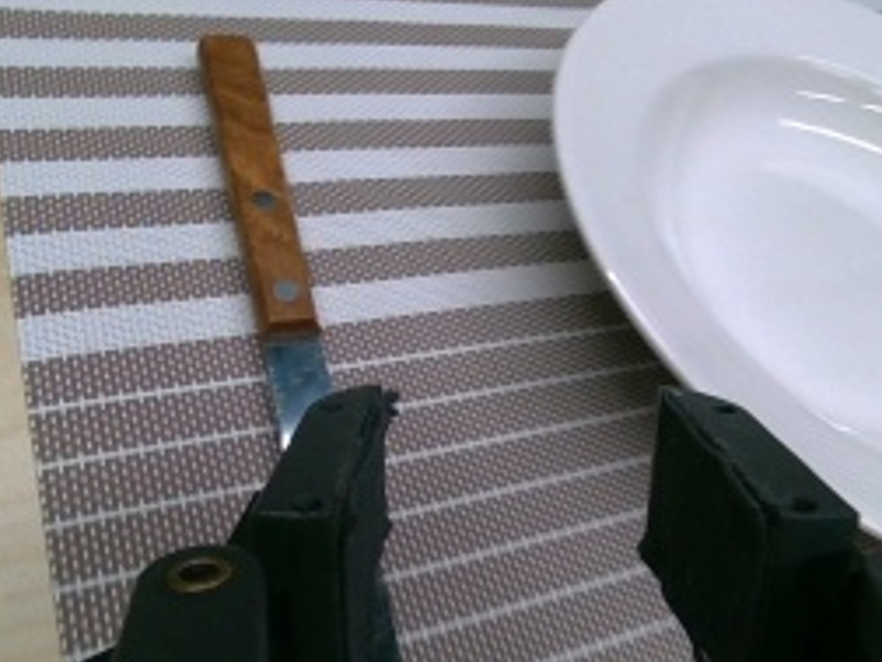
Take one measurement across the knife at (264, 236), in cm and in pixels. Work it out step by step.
Physical span ≈ 1.3 cm
Opposite edges: (241, 242), (296, 230)
Span in pixels = √((296 − 241)² + (242 − 230)²) = 56 px
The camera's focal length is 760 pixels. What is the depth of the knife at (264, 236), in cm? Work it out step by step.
Distance = focal length × physical span ÷ span in pixels = 760 × 1.3 ÷ 56 = 17.6 cm
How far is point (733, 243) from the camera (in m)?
0.224
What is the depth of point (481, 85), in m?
0.241
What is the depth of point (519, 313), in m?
0.200
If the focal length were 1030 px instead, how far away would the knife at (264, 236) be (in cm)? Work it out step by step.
Distance = focal length × physical span ÷ span in pixels = 1030 × 1.3 ÷ 56 = 23.9 cm
